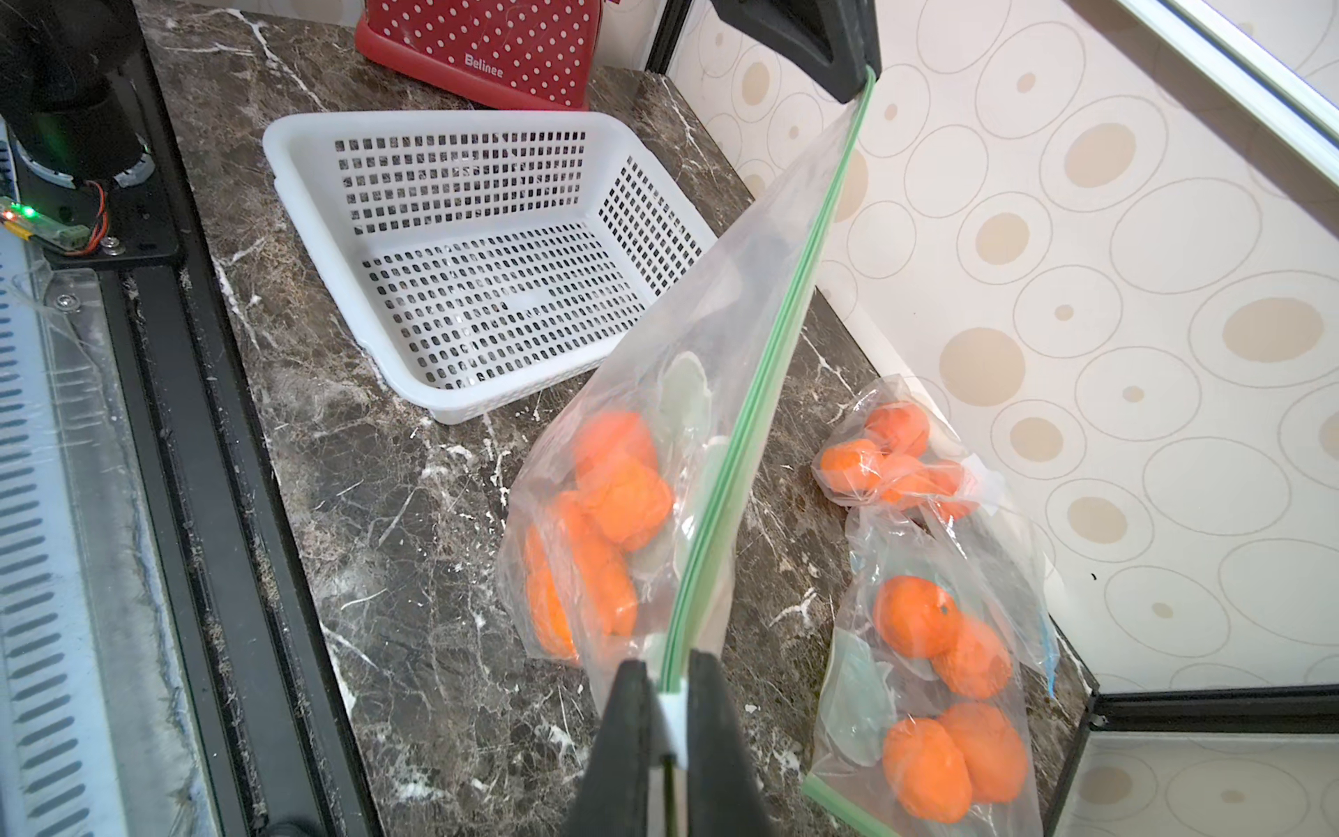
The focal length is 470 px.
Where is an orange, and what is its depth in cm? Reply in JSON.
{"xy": [927, 777], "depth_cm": 38.2}
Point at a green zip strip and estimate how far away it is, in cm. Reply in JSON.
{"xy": [727, 495], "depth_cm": 9.6}
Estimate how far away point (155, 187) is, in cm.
38.2
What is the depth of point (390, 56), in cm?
54.7
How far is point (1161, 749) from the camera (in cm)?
54.6
